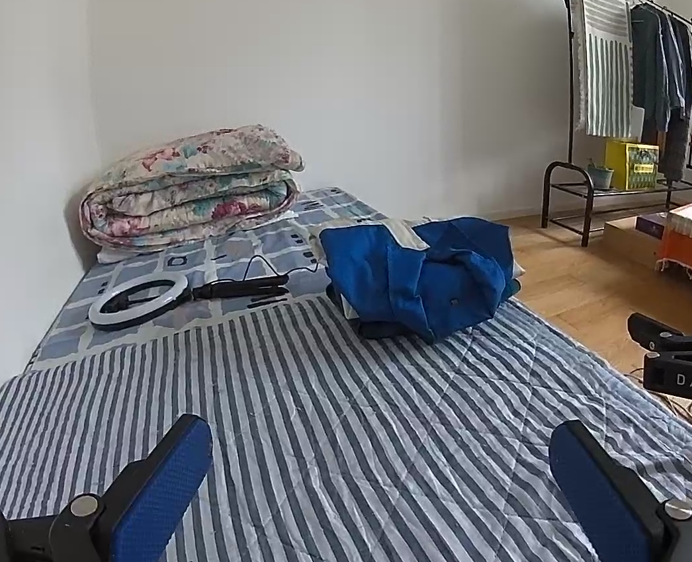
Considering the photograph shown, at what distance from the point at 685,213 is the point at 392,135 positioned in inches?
54.80

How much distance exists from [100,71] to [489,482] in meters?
1.88

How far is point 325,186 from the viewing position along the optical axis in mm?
1843

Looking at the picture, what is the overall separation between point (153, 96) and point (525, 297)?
1681 millimetres

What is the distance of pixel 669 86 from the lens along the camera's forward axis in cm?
147.6

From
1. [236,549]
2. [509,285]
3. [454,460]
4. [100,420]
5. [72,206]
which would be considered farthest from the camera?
[72,206]

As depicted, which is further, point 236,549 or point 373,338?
point 373,338

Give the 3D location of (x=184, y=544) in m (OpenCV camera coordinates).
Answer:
(-0.154, 0.239, 0.294)

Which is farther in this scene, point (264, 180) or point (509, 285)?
point (264, 180)

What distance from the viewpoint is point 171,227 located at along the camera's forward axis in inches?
47.51

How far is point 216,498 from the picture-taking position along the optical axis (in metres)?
0.35

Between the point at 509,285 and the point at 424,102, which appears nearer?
the point at 509,285

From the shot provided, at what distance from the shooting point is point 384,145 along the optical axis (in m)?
1.85

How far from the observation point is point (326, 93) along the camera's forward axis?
66.12 inches

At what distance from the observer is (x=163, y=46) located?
4.507 ft

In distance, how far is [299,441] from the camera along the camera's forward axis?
42.5cm

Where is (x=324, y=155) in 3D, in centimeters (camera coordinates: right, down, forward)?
(-10.2, -57.2, 178.7)

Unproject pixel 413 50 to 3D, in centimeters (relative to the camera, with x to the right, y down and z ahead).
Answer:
(30.4, -111.0, 169.8)

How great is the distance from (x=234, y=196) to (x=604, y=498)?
51.69 inches

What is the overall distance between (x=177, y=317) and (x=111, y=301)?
0.808 ft

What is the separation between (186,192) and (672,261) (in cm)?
190.2

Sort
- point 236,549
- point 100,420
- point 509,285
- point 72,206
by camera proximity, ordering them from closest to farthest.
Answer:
point 236,549, point 100,420, point 509,285, point 72,206

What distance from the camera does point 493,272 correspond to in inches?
23.22
